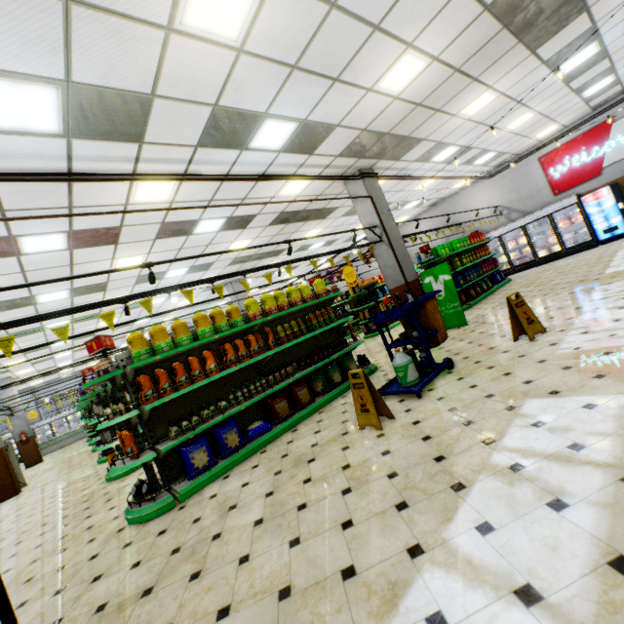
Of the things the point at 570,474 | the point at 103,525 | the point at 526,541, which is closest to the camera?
the point at 526,541

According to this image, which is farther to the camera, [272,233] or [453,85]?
[272,233]

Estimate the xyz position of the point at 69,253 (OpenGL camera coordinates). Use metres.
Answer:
(-5.41, 1.32, -6.96)

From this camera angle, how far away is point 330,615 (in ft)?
5.70

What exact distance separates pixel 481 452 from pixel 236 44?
16.8ft

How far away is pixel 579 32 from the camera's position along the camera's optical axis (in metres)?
6.47

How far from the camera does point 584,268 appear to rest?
29.6 feet

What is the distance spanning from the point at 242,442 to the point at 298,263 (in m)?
14.4

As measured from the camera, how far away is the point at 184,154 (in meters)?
5.32

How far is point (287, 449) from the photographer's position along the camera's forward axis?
443 centimetres

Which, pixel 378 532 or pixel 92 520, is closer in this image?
pixel 378 532

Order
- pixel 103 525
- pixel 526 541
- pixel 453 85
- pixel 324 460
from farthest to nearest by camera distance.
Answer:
1. pixel 453 85
2. pixel 103 525
3. pixel 324 460
4. pixel 526 541

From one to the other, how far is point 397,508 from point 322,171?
24.8 ft

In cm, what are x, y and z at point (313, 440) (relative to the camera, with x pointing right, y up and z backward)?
(2, -180, -439)

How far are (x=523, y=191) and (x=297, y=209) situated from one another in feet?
37.7

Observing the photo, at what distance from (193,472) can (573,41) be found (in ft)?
36.5

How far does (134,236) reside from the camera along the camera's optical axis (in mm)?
7387

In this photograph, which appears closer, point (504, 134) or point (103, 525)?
point (103, 525)

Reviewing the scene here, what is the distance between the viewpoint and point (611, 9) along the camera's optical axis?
6.12 metres

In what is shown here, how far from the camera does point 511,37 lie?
5.74 m

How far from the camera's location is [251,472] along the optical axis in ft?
13.6

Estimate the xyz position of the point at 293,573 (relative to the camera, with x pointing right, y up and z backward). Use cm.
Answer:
(-12, -179, -214)

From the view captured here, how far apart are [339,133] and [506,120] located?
6.48 metres
